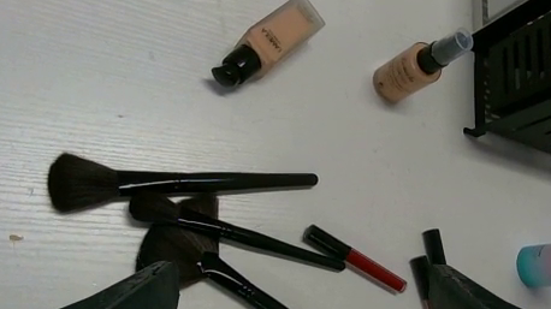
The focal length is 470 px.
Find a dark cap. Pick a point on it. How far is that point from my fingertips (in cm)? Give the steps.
Where the fingertips would meet: pixel (301, 274), depth ≈ 14.9 cm
Dark cap: pixel (243, 63), depth ≈ 34.4 cm
Ahead = object depth − fingertip depth = 34.4 − 14.9 = 19.5 cm
Right of the fingertips ≈ -4.9 cm
Down from the fingertips ≈ -13.2 cm
Straight-line distance = √(ahead² + right² + down²) = √(19.5² + (-4.9)² + (-13.2)²) = 24.1 cm
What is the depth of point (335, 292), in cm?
38.3
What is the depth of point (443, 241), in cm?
45.1
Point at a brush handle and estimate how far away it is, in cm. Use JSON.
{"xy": [213, 267], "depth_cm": 32.7}
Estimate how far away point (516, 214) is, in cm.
51.3
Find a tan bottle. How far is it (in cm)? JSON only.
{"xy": [296, 21], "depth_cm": 36.4}
